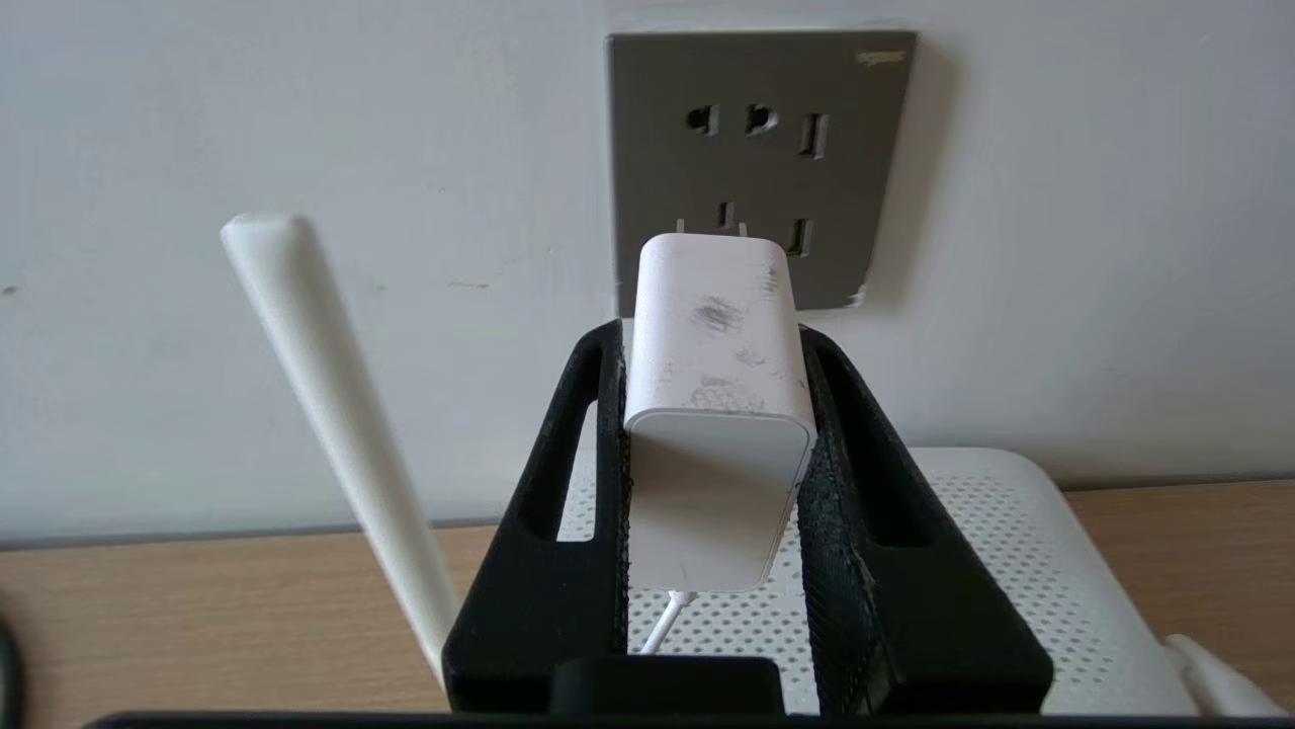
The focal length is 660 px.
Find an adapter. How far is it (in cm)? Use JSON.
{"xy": [717, 405], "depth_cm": 9.3}
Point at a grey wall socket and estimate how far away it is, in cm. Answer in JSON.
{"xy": [760, 162], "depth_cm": 19.4}
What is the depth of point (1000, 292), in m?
0.238
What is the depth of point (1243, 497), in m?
0.298
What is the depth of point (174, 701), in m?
0.228
